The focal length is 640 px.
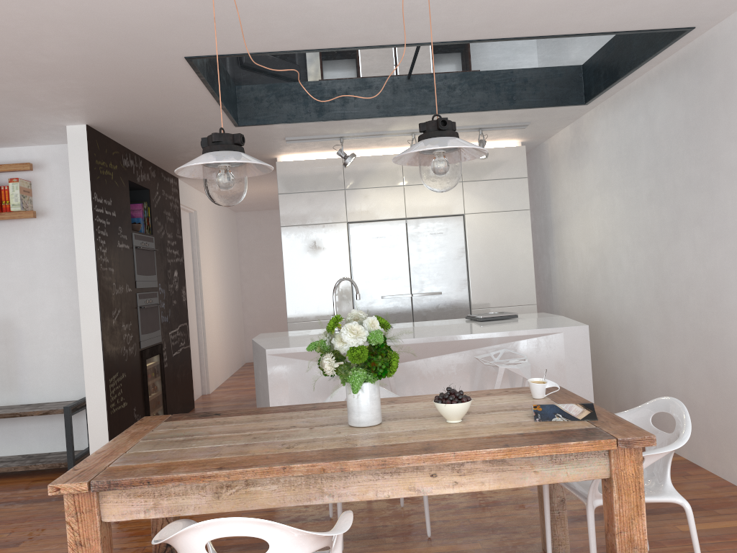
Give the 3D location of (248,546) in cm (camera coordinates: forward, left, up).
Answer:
(317, 60, -134)

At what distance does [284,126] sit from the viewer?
4.96 m

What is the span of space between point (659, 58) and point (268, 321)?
7830 mm

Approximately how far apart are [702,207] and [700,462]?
1.55 metres

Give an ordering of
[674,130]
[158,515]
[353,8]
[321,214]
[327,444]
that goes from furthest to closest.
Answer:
[321,214]
[674,130]
[353,8]
[327,444]
[158,515]

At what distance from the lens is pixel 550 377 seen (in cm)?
422

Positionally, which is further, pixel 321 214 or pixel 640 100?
pixel 321 214

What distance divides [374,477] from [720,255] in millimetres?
2544

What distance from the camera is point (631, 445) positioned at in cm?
202

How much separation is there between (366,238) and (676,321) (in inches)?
115

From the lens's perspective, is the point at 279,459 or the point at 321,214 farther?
the point at 321,214

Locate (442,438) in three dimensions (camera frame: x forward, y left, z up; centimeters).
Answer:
(216, -25, -55)

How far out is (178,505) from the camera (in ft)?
6.62

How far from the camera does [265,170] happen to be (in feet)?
8.34

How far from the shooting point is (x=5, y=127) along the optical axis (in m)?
4.42

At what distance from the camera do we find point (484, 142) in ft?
17.8

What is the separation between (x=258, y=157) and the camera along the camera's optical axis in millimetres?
6110

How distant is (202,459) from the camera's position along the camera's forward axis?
2128mm

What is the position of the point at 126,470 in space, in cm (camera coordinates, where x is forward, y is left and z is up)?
(205, 78, -62)

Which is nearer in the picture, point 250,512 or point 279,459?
point 279,459

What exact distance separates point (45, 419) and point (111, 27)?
3.39 meters

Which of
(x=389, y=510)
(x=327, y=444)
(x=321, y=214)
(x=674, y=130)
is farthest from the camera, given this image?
(x=321, y=214)

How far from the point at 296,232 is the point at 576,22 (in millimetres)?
3428
